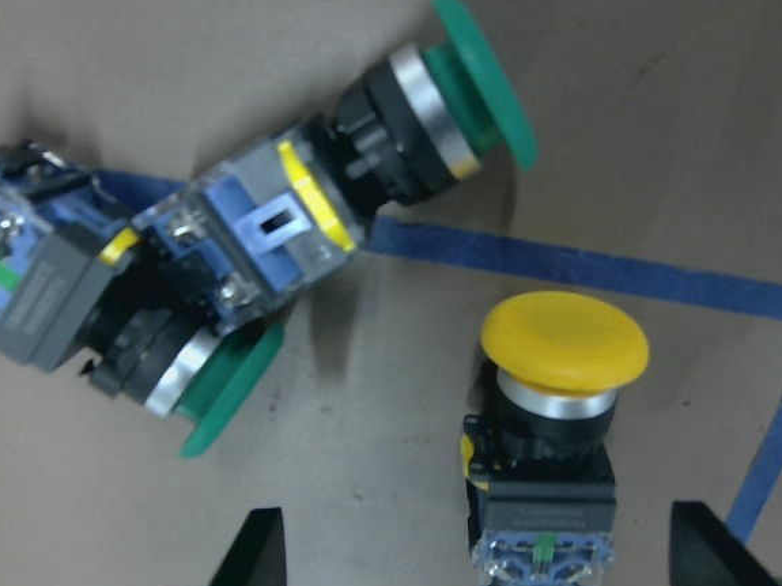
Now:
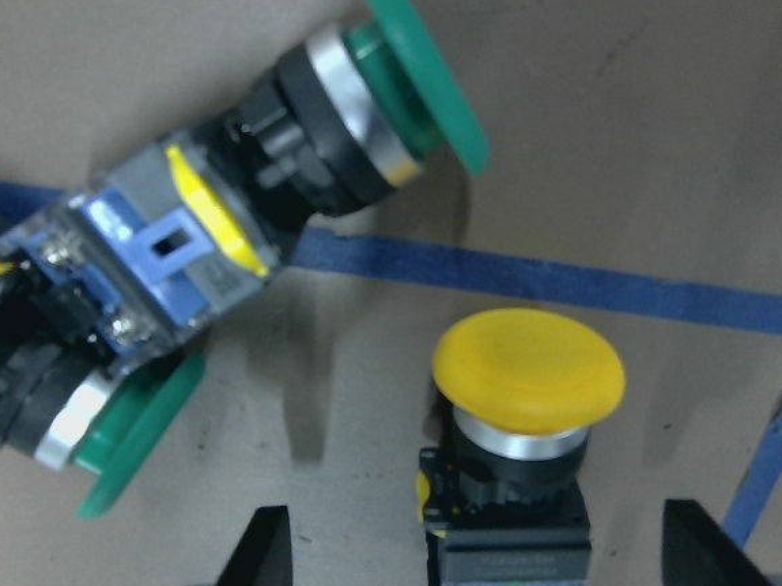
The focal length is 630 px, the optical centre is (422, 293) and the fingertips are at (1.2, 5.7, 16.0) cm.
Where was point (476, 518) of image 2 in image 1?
[515, 471]
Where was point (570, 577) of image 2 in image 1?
[597, 529]
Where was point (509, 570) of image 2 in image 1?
[543, 520]
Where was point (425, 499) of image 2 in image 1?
[469, 457]
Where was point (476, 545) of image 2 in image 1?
[515, 497]
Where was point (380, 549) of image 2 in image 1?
[424, 509]
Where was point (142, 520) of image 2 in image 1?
[216, 473]
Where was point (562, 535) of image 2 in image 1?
[591, 490]
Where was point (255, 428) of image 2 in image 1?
[319, 394]
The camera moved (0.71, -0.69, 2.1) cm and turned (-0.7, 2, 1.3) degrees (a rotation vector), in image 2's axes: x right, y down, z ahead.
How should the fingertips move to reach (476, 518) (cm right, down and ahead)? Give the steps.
Match in image 1: (515, 471)
Lens distortion: small
With the camera's turn undone = (515, 471) rotated by (0.7, -2, -1.3) degrees = (496, 460)
Shift in y = 460 − 518 = -58 px
Pixels from centre = 460 − 293 = 167 px
Depth = (focal length × move down − pixels from centre × move ahead) / shift = (630 × (-0.69) − 167 × 2.1) / (-58) = (-434.7 − 350.7) / (-58) = -785.4 / (-58) = 13.5 cm
Right of the camera = (x − centre x) × depth / focal length = (476 − 422) × 13.5 / 630 = 1.2 cm
Down from the camera = (y − centre y) × depth / focal length = (518 − 293) × 13.5 / 630 = 4.8 cm
From the fingertips = (right, down, depth) − fingertips = (1.2, 4.8, 13.5) − (1.2, 5.7, 16.0) = (0.0, -0.9, -2.5) cm
Is that point where the fingertips would close? maybe
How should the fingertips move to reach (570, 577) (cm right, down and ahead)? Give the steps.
Match in image 1: (597, 529)
Lens distortion: small
With the camera's turn undone = (597, 529) rotated by (0.7, -2, -1.3) degrees = (578, 514)
Shift in y = 514 − 577 = -63 px
Pixels from centre = 514 − 293 = 221 px
Depth = (focal length × move down − pixels from centre × move ahead) / shift = (630 × (-0.69) − 221 × 2.1) / (-63) = (-434.7 − 464.1) / (-63) = -898.8 / (-63) = 14.3 cm
Right of the camera = (x − centre x) × depth / focal length = (570 − 422) × 14.3 / 630 = 3.4 cm
Down from the camera = (y − centre y) × depth / focal length = (577 − 293) × 14.3 / 630 = 6.4 cm
From the fingertips = (right, down, depth) − fingertips = (3.4, 6.4, 14.3) − (1.2, 5.7, 16.0) = (2.2, 0.7, -1.7) cm
Is that point where the fingertips would close? maybe
